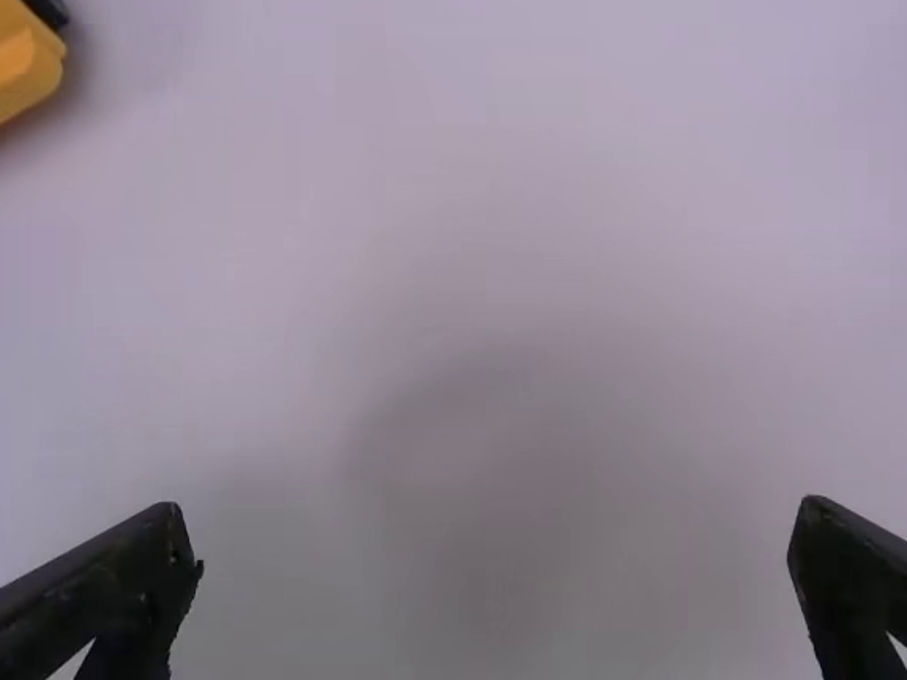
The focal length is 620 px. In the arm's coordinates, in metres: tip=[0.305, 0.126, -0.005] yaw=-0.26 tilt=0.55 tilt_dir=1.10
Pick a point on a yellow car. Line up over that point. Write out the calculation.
Yellow car: at (24, 16)
Spot straight below the gripper: (471, 490)
Offset right in the picture: about -0.078 m
Offset up in the picture: about 0.086 m
Picture right, in the arm's axes = (cos(yaw), sin(yaw)) = (cos(-0.26), sin(-0.26)) = (0.966, -0.257)
Picture up, in the arm's axes = (-sin(yaw), cos(yaw)) = (0.257, 0.966)
Move = offset right * picture right + offset up * picture up = -0.078 * (0.966, -0.257) + 0.086 * (0.257, 0.966) = (-0.053, 0.103) m
Goal = tip + move = (0.305, 0.126) + (-0.053, 0.103) = (0.252, 0.229) m
Length of the move = sqrt((-0.053)^2 + 0.103^2) = 0.116 m
Lined up already (within 0.02 m)? 0.116 >= 0.02, so no
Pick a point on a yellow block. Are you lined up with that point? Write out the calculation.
Yellow block: at (21, 49)
Spot straight below the gripper: (471, 490)
Offset right in the picture: about -0.078 m
Offset up in the picture: about 0.081 m
Picture right, in the arm's axes = (cos(yaw), sin(yaw)) = (cos(-0.26), sin(-0.26)) = (0.966, -0.257)
Picture up, in the arm's axes = (-sin(yaw), cos(yaw)) = (0.257, 0.966)
Move = offset right * picture right + offset up * picture up = -0.078 * (0.966, -0.257) + 0.081 * (0.257, 0.966) = (-0.055, 0.098) m
Goal = tip + move = (0.305, 0.126) + (-0.055, 0.098) = (0.250, 0.224) m
Length of the move = sqrt((-0.055)^2 + 0.098^2) = 0.112 m
Lined up (within 0.02 m)? 0.112 >= 0.02, so no
